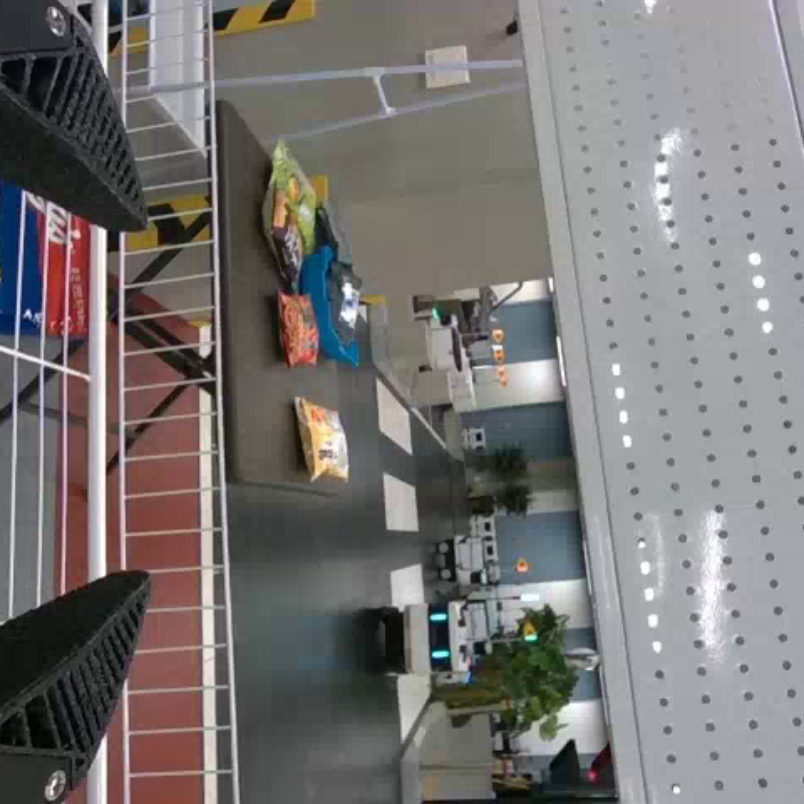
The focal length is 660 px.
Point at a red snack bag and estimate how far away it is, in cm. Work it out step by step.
Position in the image: (298, 334)
Opposite edges: (297, 296), (300, 365)
Size in the image = sqrt((300 - 297)^2 + (365 - 296)^2) = 69 px
Physical size ≈ 16.1 cm
Depth = focal length * physical size / size in the image = 660 * 16.1 / 69 = 154.0 cm
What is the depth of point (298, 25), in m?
2.023
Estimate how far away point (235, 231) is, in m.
1.306
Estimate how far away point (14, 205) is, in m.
0.471
